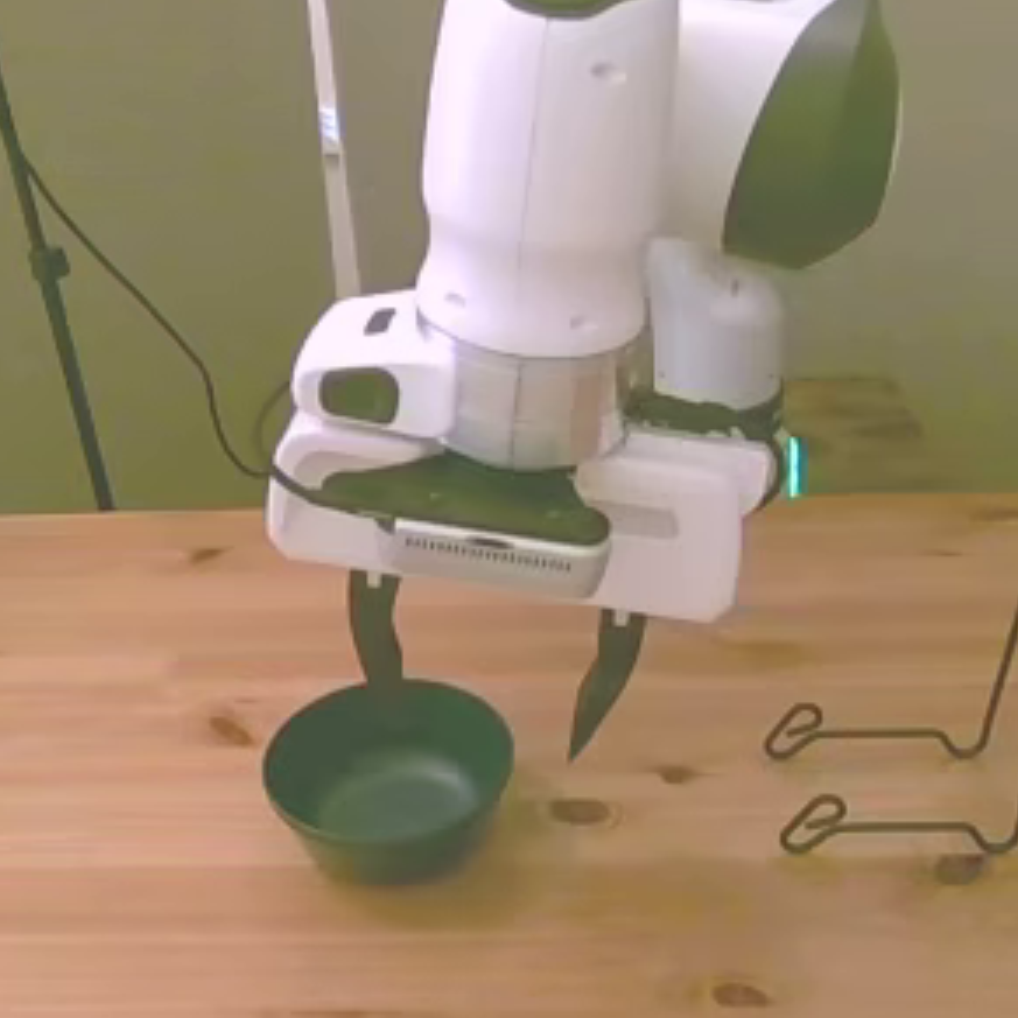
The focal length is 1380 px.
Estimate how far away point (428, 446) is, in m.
0.541
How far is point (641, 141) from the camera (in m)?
0.454
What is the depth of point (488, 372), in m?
0.494
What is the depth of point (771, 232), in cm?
53.3
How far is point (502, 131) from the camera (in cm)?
44.4
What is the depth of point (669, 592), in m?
0.570
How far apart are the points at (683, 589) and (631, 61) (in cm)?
21.4
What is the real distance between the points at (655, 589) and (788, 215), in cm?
15.6
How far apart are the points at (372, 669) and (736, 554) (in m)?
0.176
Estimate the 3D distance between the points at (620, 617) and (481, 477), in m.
0.097
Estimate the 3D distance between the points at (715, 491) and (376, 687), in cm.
18.8
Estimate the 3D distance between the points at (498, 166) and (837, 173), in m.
0.140
